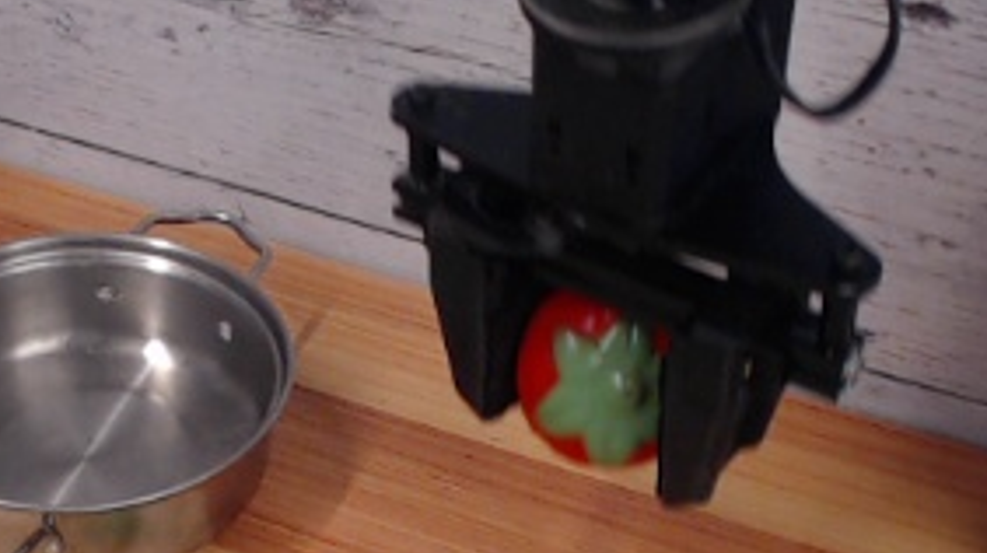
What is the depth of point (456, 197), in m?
0.419
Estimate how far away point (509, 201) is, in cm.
42.2
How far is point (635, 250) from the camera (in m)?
0.411
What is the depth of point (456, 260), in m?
0.420
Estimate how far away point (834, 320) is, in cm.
38.4
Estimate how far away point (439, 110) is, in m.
0.415
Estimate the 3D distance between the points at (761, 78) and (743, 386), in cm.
5.7
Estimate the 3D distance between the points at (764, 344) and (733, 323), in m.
0.008
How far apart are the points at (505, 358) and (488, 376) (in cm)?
0.7
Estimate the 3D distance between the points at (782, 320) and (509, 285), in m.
0.060
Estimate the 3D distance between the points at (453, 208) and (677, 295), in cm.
4.8
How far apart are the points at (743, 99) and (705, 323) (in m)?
0.042
